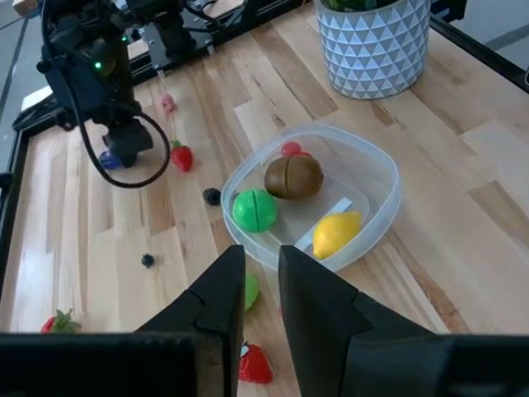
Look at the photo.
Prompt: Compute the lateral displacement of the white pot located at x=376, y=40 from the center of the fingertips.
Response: It's 15 cm to the right.

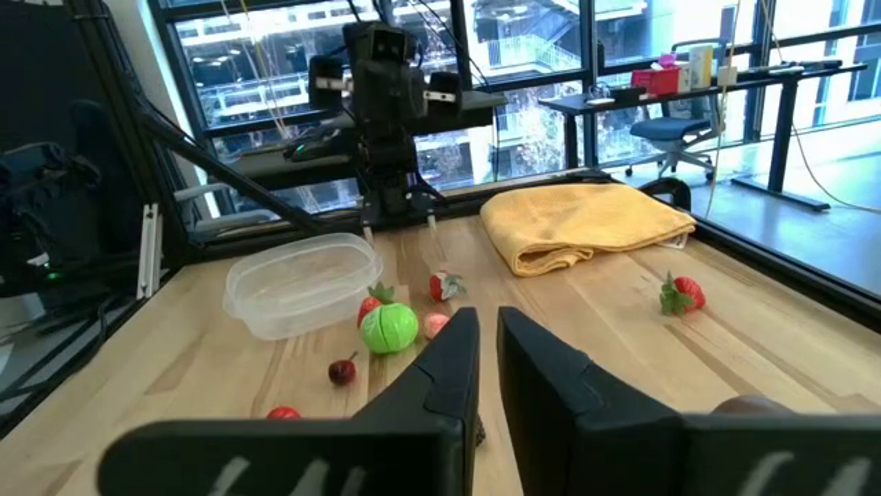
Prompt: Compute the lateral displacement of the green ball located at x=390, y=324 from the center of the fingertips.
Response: It's 6 cm to the left.

